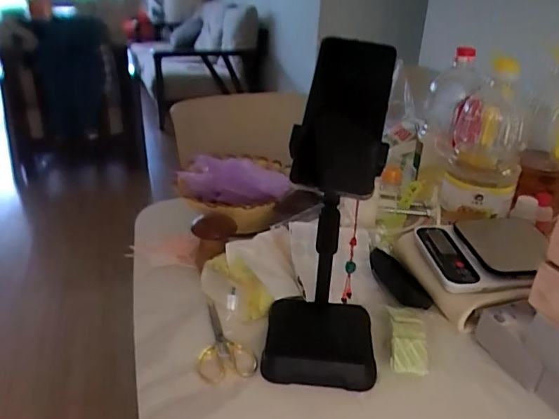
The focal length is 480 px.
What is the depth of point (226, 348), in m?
0.553
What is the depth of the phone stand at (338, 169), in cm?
48.2
